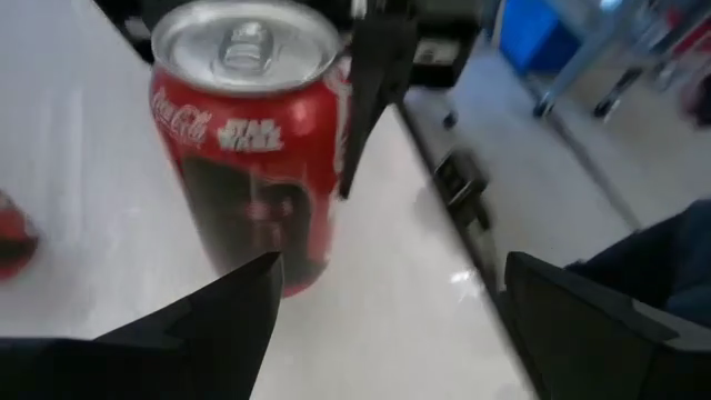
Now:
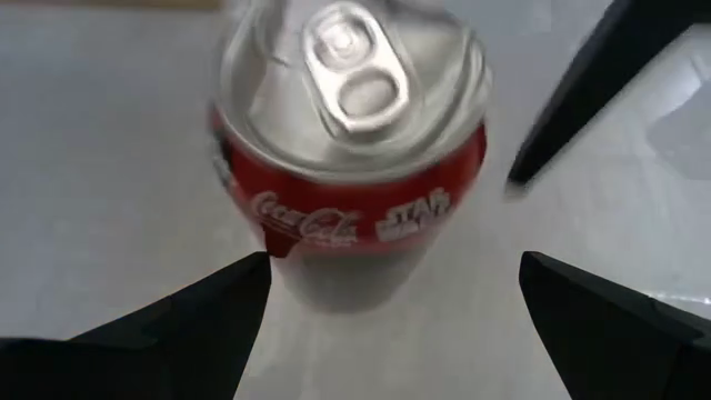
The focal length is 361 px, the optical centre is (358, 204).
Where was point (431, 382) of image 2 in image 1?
[73, 301]
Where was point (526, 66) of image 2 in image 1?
hidden
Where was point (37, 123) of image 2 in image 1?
out of view
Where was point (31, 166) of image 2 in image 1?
out of view
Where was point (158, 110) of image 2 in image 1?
out of view
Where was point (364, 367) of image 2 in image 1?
[19, 303]
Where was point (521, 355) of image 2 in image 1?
[144, 274]
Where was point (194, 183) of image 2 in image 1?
out of view
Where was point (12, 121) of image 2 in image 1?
out of view
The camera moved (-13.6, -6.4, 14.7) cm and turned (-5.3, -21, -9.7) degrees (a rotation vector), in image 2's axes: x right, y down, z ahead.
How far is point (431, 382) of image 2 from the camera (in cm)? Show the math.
In image 1: (73, 301)
Lens distortion: small
Without the rotation = (73, 301) rotated by (5.3, 21, 9.7) degrees = (241, 222)
Shift in x = 241 - 431 = -190 px
Pixels from centre = 241 - 358 = -117 px
Depth = (focal length × move right - pixels from centre × move ahead) / shift = (361 × (-13.6) - (-117) × 14.7) / (-190) = (-4909.6 - (-1719.9)) / (-190) = -3189.7 / (-190) = 16.8 cm
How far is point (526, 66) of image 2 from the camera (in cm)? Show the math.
In image 1: hidden, so can't triangulate
Depth by eye ≈ 24.8 cm
